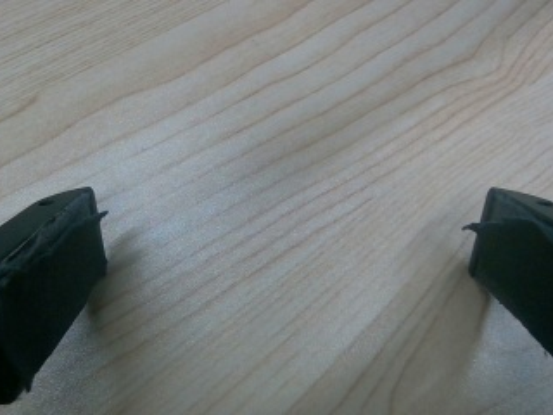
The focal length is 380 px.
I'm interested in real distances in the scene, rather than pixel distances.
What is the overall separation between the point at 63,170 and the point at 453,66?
0.127 meters

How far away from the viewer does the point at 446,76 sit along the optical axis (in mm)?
125

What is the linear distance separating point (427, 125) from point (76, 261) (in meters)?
0.104

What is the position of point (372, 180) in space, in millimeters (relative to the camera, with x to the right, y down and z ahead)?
(28, -8, 110)

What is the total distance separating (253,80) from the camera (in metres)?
0.120

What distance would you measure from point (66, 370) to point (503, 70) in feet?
0.514

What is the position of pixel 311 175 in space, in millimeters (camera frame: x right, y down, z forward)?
(10, -9, 109)

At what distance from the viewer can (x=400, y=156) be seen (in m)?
0.113

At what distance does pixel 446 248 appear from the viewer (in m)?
0.104

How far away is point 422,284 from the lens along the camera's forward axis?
100 millimetres

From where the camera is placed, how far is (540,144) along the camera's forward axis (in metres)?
0.117

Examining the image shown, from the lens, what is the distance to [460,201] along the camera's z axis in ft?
0.358

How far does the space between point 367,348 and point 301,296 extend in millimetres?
20

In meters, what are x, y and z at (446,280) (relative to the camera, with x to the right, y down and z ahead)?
(0.045, 0.019, 0.101)

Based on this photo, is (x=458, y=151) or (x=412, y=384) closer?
(x=412, y=384)

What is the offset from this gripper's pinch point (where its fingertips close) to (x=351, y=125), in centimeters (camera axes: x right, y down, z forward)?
(1.8, -2.7, 0.4)

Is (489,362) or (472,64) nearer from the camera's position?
(489,362)

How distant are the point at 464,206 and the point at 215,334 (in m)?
0.077

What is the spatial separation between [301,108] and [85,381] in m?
0.095

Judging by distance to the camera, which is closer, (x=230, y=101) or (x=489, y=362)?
(x=489, y=362)

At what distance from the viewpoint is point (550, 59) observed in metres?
0.130

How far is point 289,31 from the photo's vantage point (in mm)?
128

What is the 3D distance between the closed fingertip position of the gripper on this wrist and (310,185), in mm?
10

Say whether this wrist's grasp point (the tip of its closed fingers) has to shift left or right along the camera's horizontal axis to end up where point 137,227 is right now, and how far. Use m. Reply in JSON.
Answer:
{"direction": "left", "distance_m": 0.043}

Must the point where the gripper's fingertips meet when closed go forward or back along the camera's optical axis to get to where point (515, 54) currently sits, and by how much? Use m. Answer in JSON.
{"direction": "forward", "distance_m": 0.018}
